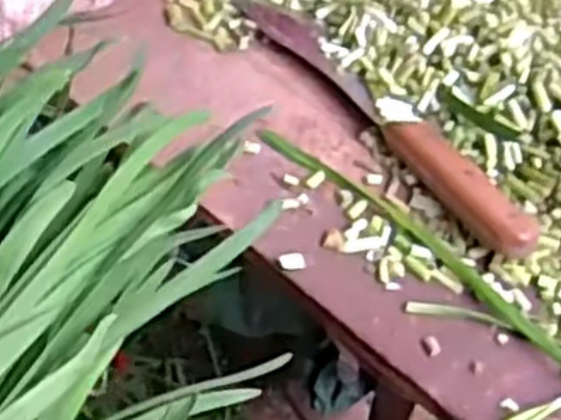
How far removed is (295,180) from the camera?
0.580 m

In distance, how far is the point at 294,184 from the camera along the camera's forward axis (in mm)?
577

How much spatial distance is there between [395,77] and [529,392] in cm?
23.0

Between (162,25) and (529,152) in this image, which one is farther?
(162,25)

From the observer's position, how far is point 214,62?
2.147ft

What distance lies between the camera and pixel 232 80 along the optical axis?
645 millimetres

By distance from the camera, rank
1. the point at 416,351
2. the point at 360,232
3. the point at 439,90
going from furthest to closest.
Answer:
the point at 439,90, the point at 360,232, the point at 416,351

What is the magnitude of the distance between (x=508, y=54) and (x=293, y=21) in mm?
156

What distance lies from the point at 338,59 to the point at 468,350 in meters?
0.231

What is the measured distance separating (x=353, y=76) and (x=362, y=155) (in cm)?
6.3

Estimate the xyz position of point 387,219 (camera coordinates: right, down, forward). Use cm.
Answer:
(6.3, 0.6, 56.0)

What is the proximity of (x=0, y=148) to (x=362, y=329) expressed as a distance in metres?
0.238

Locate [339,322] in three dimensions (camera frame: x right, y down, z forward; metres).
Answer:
(0.032, 0.061, 0.518)

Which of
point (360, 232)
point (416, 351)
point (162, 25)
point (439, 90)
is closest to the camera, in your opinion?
point (416, 351)

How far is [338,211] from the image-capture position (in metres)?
0.563

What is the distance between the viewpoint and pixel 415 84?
2.018 ft

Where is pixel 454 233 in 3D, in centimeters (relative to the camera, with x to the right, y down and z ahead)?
(10.2, 1.4, 55.8)

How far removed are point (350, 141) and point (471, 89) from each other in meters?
0.085

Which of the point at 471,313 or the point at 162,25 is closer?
the point at 471,313

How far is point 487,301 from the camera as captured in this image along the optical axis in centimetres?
52.6

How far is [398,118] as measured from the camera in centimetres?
59.2

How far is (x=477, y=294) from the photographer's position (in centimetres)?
52.9

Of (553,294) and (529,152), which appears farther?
(529,152)
